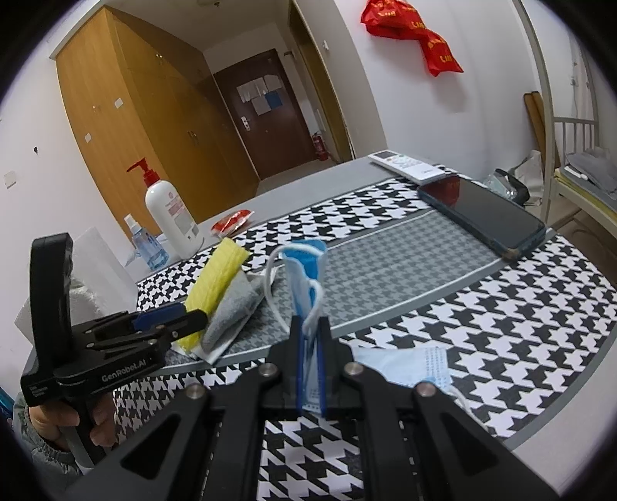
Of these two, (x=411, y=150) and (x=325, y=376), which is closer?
(x=325, y=376)

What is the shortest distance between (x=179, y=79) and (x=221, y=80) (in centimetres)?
155.1

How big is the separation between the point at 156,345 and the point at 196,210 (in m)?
1.59

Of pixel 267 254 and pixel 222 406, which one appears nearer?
pixel 222 406

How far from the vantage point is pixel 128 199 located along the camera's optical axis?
123.3 cm

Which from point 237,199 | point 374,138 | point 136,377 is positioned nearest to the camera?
point 136,377

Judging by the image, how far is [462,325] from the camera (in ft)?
0.44

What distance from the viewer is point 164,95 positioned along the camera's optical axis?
1250 millimetres

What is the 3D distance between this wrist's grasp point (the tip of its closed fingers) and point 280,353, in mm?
41

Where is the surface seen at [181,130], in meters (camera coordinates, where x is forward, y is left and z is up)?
(1.476, 1.019, 1.053)

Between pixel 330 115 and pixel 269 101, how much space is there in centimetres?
135.8

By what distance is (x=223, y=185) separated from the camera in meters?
2.12

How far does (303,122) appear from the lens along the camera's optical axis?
128.08 inches

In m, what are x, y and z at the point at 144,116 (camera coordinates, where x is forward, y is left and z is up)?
(1.003, 1.036, 0.920)

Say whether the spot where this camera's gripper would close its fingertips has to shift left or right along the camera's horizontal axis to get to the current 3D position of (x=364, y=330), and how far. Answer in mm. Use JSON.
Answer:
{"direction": "right", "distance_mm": 40}

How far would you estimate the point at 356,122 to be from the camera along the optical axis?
57.28 inches

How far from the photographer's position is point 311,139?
11.231 feet

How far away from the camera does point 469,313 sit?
13.9cm

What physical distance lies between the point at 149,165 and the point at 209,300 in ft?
4.79

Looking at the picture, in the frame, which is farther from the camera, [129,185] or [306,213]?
[129,185]

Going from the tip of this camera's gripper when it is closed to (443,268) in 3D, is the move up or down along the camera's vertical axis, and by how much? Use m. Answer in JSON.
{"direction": "up", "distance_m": 0.032}

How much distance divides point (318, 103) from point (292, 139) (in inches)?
40.59

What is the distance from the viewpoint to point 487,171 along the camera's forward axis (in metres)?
1.23

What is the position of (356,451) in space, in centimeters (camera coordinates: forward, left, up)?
(10.0, -2.7, -10.7)

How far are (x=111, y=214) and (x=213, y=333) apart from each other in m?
1.77

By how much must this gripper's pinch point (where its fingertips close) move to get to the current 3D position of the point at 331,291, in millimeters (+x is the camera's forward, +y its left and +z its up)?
(80, -19, 11)

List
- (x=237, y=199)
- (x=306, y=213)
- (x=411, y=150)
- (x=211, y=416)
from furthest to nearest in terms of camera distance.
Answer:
(x=237, y=199) → (x=411, y=150) → (x=306, y=213) → (x=211, y=416)
